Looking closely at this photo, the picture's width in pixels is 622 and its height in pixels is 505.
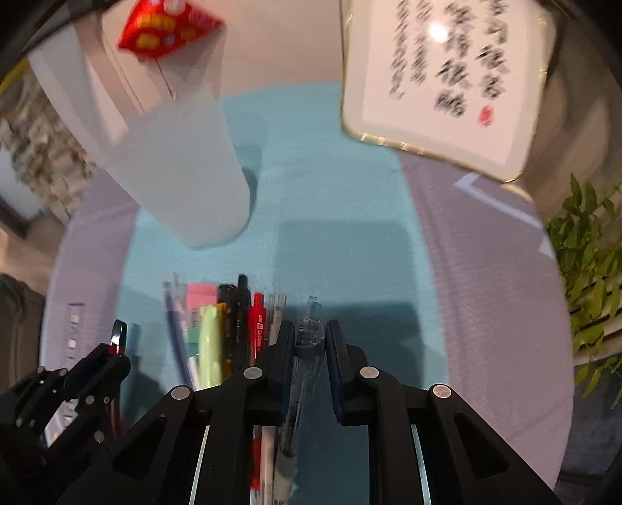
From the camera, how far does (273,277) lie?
6.22 inches

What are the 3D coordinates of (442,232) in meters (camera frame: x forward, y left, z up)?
(0.160, -0.100, 0.024)

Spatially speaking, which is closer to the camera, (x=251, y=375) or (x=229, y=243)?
(x=251, y=375)

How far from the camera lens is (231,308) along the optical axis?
140 mm

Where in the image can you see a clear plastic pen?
(303, 373)

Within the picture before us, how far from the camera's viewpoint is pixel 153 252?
0.18m

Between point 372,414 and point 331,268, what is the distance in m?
0.10

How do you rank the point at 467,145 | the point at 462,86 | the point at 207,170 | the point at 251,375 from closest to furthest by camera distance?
the point at 251,375 < the point at 207,170 < the point at 462,86 < the point at 467,145

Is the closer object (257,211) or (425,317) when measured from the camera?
(425,317)

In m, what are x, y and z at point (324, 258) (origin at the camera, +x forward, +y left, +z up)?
(0.160, -0.010, 0.004)

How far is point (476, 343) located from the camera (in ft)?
0.41

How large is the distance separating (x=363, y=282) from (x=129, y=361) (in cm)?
17.1

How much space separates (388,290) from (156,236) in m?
0.20

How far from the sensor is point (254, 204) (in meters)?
0.18

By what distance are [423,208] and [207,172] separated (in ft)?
0.51

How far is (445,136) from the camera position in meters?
0.17

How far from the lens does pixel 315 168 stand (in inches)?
7.65

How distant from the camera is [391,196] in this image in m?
0.18
